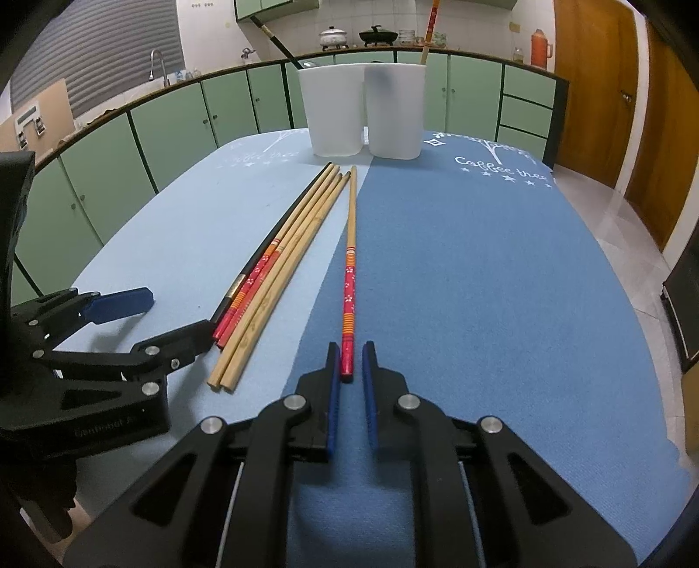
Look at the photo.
The point at (270, 350) sits 134 millimeters from the camera.
Of the pair the point at (534, 147) and the point at (457, 358), the one farther out is the point at (534, 147).
The nearer to the camera, of the point at (304, 76) and the point at (250, 341), is the point at (250, 341).
The distance from the camera to the point at (204, 387) is 119 millimeters.
Measured from the camera, the point at (535, 322) is 131 millimeters away.
Measured point to point, the point at (204, 387) and the point at (534, 147) are 2087 millimeters apart.
